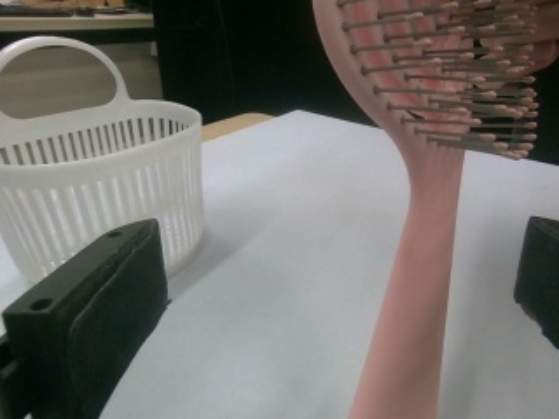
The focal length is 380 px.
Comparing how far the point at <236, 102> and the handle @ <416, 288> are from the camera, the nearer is the handle @ <416, 288>.
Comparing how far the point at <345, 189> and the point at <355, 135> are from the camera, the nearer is the point at <345, 189>.
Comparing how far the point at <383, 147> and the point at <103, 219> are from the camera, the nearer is the point at <103, 219>.
